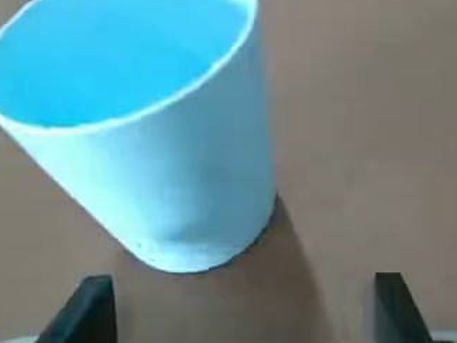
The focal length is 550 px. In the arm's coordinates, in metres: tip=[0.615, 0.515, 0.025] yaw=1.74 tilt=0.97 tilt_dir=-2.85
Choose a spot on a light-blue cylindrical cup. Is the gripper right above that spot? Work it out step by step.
Light-blue cylindrical cup: pixel (157, 120)
Spot straight below the gripper: (260, 314)
Error right in the picture ≈ -0.008 m
Error up in the picture ≈ 0.006 m
Picture right, in the arm's axes = (cos(yaw), sin(yaw)) = (cos(1.74), sin(1.74)) = (-0.168, 0.986)
Picture up, in the arm's axes = (-sin(yaw), cos(yaw)) = (-0.986, -0.168)
Move = error right × picture right + error up × picture up = -0.008 × (-0.168, 0.986) + 0.006 × (-0.986, -0.168) = (-0.005, -0.009) m
Target = tip + move = (0.615, 0.515) + (-0.005, -0.009) = (0.610, 0.506) m
Distance to move = √((-0.005)² + (-0.009)²) = 0.010 m
Lined up (within 0.02 m)? 0.010 < 0.02, so yes
